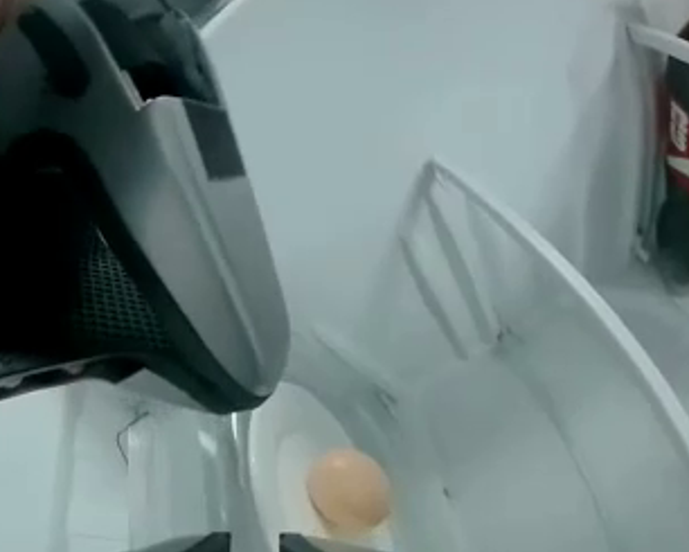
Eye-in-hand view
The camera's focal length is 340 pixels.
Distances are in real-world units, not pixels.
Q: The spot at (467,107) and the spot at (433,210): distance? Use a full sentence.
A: distance from the spot at (467,107) to the spot at (433,210) is roughly 3.0 inches
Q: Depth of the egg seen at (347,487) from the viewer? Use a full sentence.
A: The egg seen at (347,487) has a depth from the camera of 5.9 inches.
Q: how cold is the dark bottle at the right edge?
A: i can't tell its temperature from a photo.
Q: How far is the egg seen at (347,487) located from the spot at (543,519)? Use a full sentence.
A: The 3D distance between the egg seen at (347,487) and the spot at (543,519) comes to 11.4 inches.
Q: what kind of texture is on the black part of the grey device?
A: a fine mesh or grid
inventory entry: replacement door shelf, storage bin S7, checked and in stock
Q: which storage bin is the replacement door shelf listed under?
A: it's listed under storage bin S7.
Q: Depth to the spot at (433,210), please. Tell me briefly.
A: The depth of the spot at (433,210) is 10.6 inches.
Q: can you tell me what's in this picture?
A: a grey and black device hangs over what looks like the white inside of a fridge, with an egg at the bottom, clear curved shelf bins and part of a dark bottle with a red label on the right.
